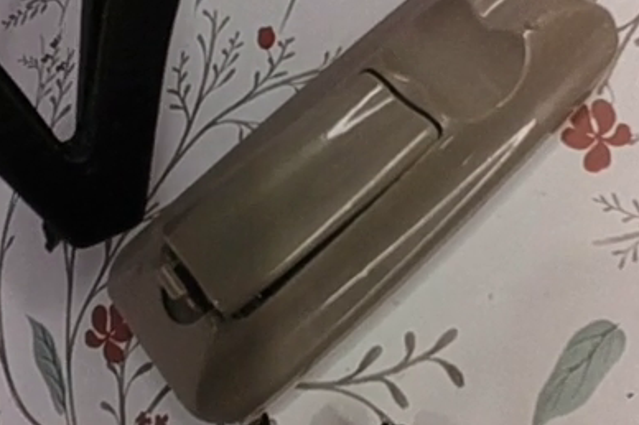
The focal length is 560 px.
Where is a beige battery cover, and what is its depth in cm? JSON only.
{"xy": [292, 238], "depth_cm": 10.4}
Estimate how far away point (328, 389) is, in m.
0.116
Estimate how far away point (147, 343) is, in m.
0.110
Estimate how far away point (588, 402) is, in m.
0.103
